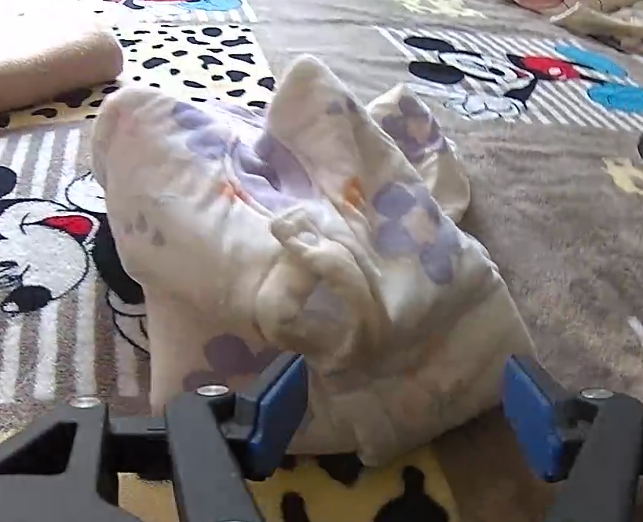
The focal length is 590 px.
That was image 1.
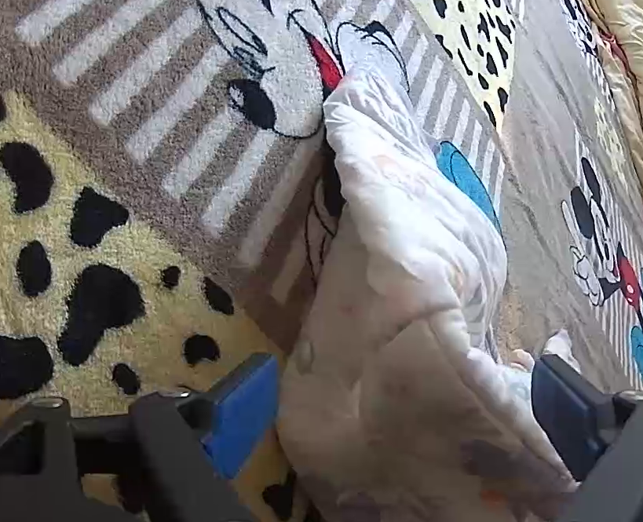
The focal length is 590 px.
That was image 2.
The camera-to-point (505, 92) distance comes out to 571 mm.
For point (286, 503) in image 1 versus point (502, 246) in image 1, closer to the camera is point (286, 503) in image 1.
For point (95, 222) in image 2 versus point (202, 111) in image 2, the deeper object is point (202, 111) in image 2.
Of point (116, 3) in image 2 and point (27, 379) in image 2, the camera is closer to point (27, 379) in image 2.
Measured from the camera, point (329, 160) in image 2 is 328 mm away.
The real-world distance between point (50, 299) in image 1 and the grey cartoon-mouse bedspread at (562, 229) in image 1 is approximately 374 mm.
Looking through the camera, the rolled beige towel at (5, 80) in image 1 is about 487 mm away.
